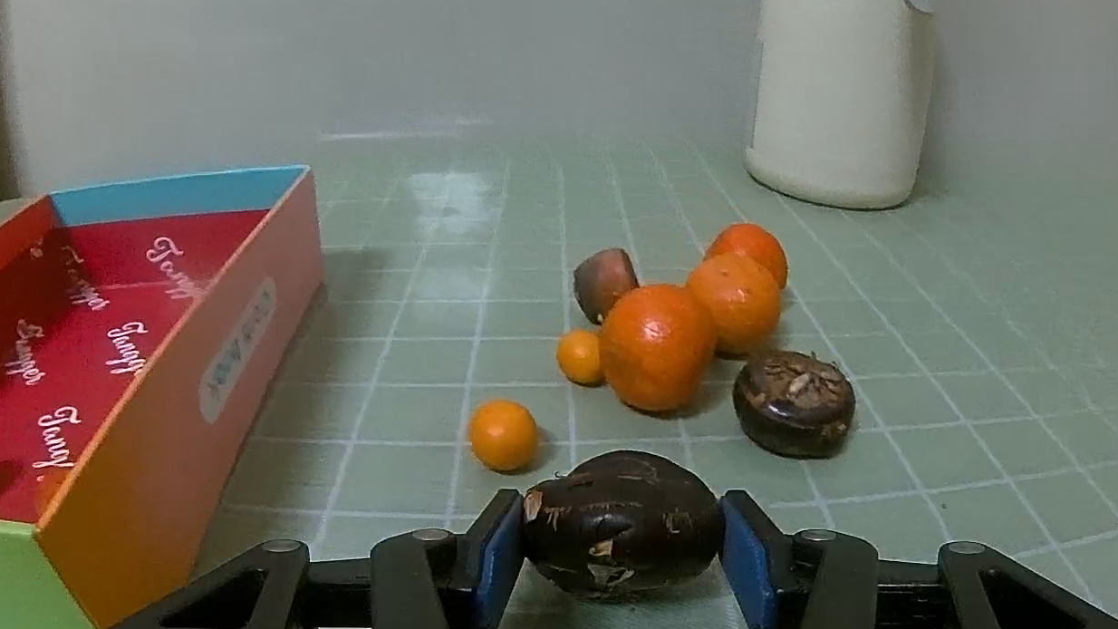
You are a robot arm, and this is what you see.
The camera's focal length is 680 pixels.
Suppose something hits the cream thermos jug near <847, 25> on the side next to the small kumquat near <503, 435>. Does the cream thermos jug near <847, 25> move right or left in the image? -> right
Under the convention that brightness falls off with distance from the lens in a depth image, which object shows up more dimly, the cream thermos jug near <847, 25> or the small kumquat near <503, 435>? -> the cream thermos jug
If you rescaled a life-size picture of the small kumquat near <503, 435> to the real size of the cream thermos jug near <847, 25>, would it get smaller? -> no
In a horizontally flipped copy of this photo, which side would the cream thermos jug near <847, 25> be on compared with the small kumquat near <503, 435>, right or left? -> left
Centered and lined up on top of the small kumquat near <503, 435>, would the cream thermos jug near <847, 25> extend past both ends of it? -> yes
